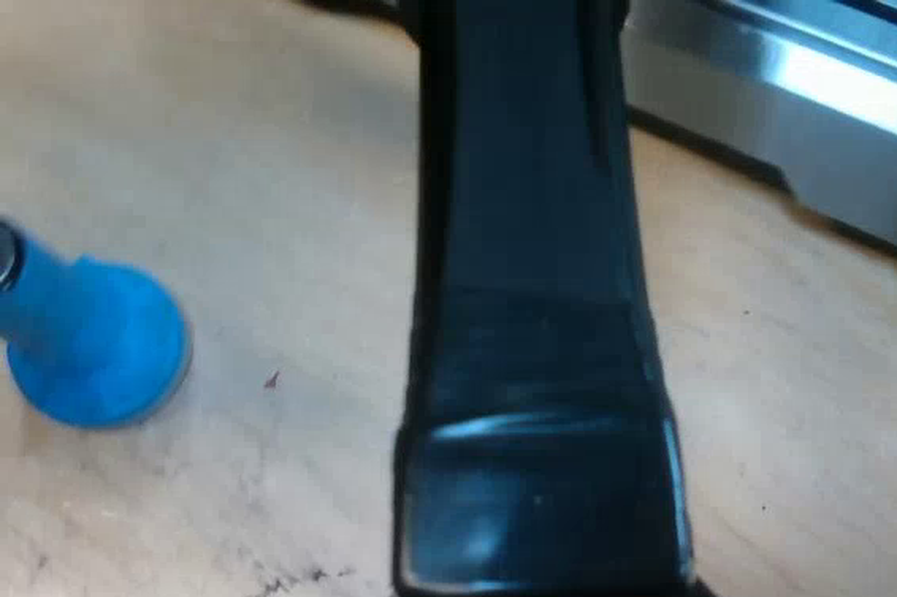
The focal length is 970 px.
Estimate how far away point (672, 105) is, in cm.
27.3
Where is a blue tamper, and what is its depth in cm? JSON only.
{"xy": [87, 341], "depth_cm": 25.9}
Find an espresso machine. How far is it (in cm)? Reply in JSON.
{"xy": [856, 111], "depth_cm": 24.5}
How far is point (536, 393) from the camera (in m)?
0.086
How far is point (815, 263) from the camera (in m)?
0.290
